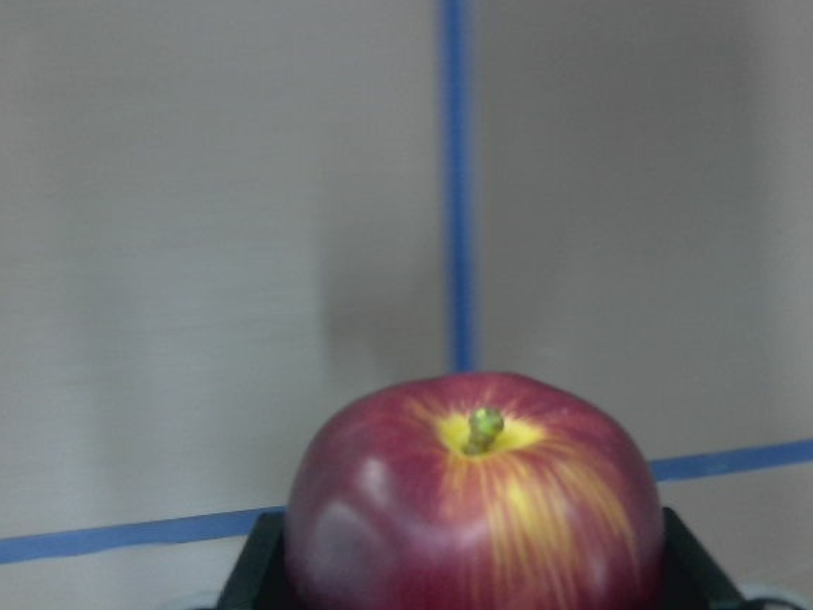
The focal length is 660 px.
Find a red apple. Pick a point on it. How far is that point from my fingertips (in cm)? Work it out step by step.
Where the fingertips would meet: at (462, 532), depth ≈ 16.0 cm
Red apple: at (528, 531), depth ≈ 12.2 cm
Ahead = object depth - fingertip depth = 12.2 - 16.0 = -3.8 cm
Right of the fingertips ≈ 0.9 cm
Down from the fingertips ≈ -1.4 cm
Total distance = sqrt(ahead^2 + right^2 + down^2) = sqrt((-3.8)^2 + 0.9^2 + (-1.4)^2) = 4.1 cm
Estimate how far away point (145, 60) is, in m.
0.242
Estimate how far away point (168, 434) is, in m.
0.260
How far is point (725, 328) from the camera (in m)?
0.276
